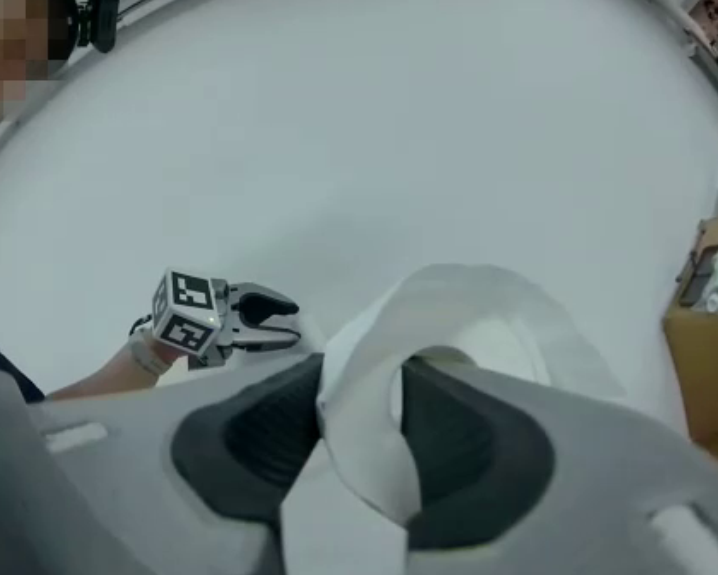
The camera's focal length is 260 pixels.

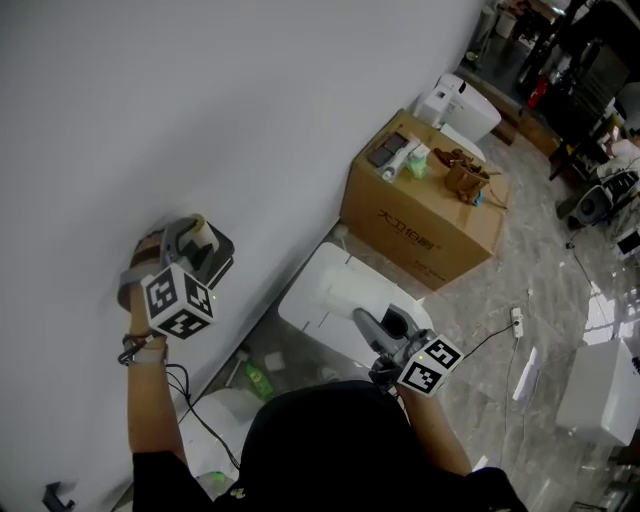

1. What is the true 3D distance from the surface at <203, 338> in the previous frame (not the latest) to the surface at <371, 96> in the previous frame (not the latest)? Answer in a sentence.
They're about 64.1 cm apart.
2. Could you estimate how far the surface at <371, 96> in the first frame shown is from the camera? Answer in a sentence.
It's roughly 54.1 cm from the lens.
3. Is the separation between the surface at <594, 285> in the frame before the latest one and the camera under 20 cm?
no
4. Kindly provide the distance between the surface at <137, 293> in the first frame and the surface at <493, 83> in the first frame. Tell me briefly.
Around 109.8 cm.
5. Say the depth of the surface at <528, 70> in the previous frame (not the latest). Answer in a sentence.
It's 57.6 cm away.
